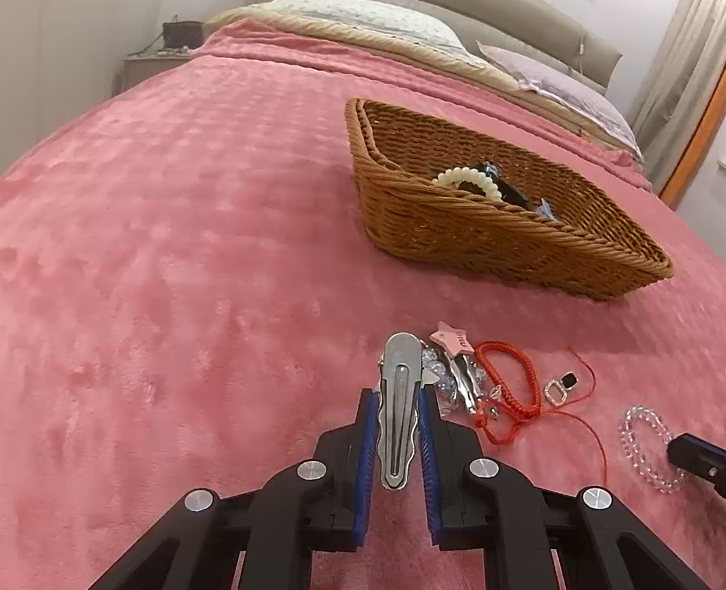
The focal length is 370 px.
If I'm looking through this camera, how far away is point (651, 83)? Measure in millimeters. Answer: Roughly 1511 millimeters.
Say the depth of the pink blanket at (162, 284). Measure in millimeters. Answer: Roughly 166 millimeters.
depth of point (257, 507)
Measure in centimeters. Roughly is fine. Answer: Roughly 6 centimeters.
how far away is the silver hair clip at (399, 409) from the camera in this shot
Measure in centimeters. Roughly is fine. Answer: Roughly 13 centimeters.
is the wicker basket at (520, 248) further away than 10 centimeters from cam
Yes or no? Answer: Yes.
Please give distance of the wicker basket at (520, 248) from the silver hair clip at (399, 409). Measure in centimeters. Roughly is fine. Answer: Roughly 15 centimeters.
